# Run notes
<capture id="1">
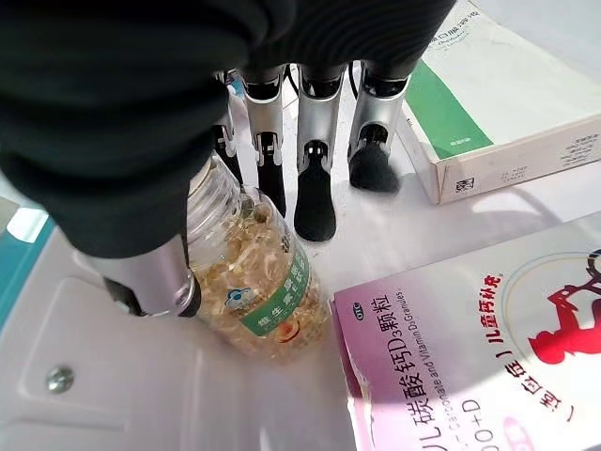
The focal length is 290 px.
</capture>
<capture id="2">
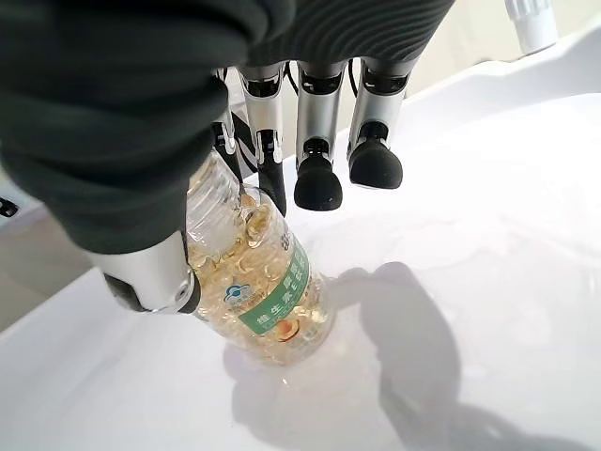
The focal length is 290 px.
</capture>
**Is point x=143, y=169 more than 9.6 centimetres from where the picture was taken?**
Nope.

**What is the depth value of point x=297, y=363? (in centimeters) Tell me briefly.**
15.0 centimetres, roughly.

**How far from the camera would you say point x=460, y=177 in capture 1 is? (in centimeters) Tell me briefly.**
Around 15.3 centimetres.

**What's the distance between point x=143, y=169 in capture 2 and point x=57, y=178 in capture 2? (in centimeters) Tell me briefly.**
That's roughly 1.2 centimetres.

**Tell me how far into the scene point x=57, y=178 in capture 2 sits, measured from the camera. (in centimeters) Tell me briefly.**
Its depth is about 4.5 centimetres.

